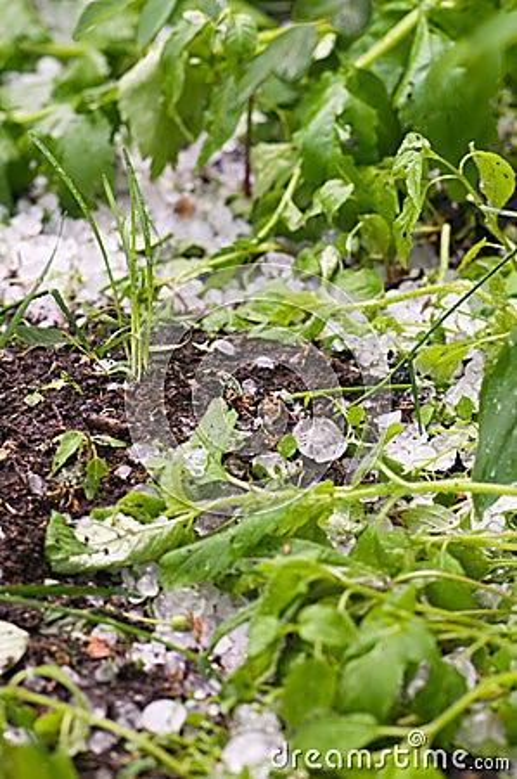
the green stalk at pixel column 85, row 215 aperture needed - 0.3 centimetres
the broad green leaf at pixel column 239, row 540 distance from lens - 58.8 centimetres
